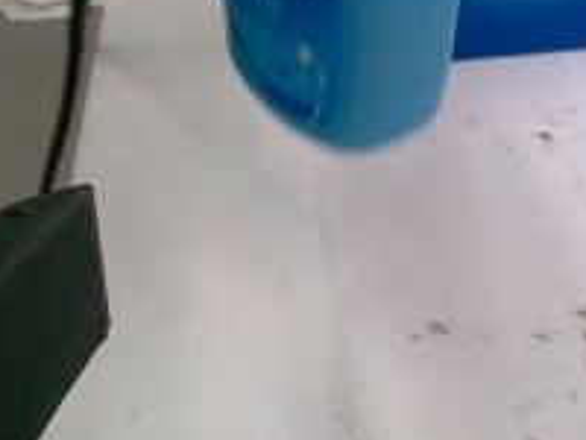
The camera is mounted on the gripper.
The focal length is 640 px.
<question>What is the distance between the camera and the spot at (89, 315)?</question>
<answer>roughly 0.09 m</answer>
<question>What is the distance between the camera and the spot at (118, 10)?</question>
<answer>roughly 0.46 m</answer>
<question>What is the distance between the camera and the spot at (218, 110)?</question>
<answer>roughly 0.38 m</answer>
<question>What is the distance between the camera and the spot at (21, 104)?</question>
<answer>roughly 1.48 m</answer>
